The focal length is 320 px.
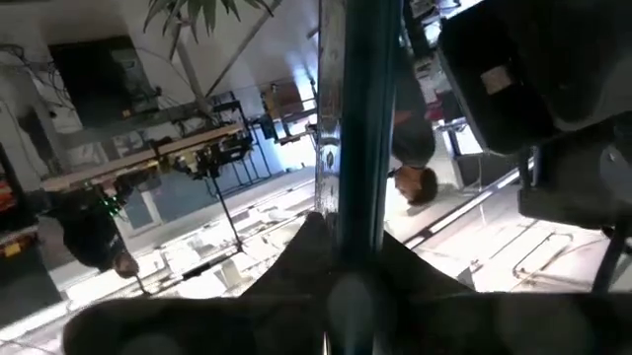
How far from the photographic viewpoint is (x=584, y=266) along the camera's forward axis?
3.166 m

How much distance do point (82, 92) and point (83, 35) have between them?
0.341 m

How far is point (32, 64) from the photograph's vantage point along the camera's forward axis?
203.4 cm

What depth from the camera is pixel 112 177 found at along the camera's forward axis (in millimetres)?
2189

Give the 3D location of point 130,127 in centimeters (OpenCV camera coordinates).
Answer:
(-132.6, -35.2, 231.9)

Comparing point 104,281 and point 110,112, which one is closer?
point 110,112

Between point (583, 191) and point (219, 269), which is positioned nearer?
point (583, 191)

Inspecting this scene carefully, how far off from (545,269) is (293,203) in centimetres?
362.0

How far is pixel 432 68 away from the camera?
7.662 feet

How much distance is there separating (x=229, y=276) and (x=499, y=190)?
3.672 m

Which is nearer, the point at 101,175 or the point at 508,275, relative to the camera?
the point at 101,175

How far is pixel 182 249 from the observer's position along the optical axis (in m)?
4.106

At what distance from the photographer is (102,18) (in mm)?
1862

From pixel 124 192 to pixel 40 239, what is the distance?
69.7 cm

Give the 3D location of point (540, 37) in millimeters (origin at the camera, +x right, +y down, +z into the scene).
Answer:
(76, -47, 108)

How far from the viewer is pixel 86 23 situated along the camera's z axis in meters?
1.857

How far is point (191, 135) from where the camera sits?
2595 millimetres
